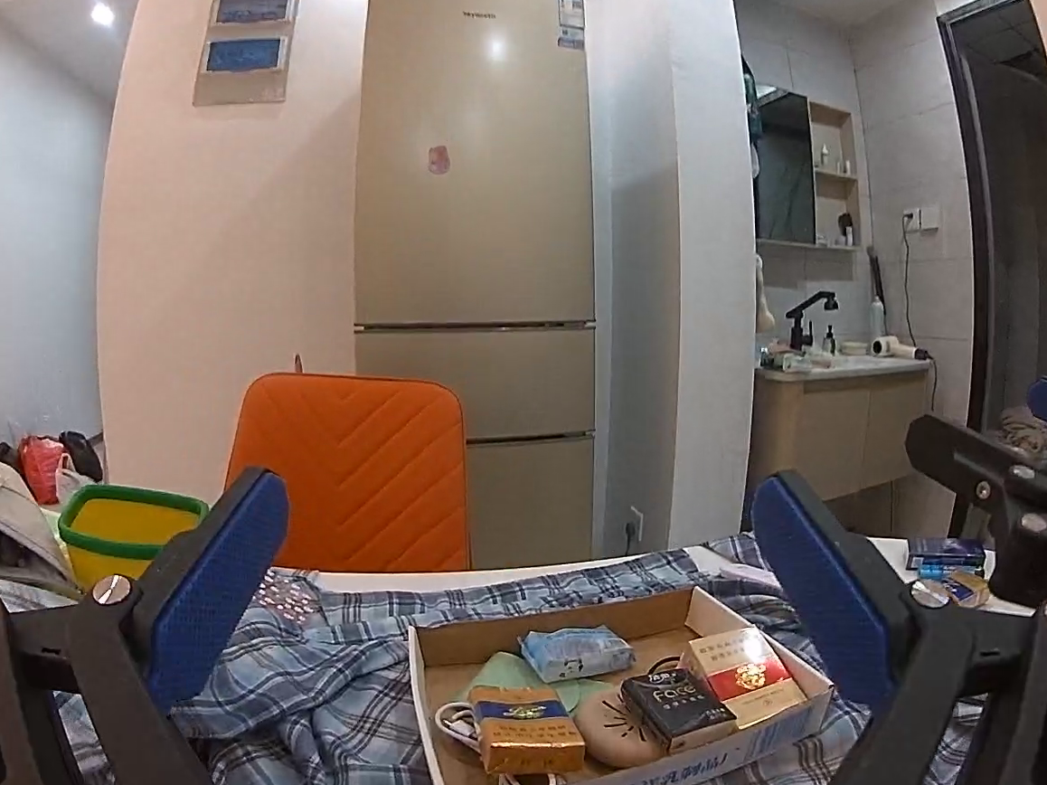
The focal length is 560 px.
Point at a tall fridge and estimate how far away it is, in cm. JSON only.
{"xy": [476, 194], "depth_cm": 116.6}
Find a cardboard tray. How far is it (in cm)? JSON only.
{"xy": [446, 656], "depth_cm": 36.1}
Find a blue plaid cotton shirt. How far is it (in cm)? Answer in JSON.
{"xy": [305, 725], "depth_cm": 25.0}
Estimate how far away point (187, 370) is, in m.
1.504
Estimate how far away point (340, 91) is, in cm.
158.8
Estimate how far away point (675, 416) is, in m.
1.363
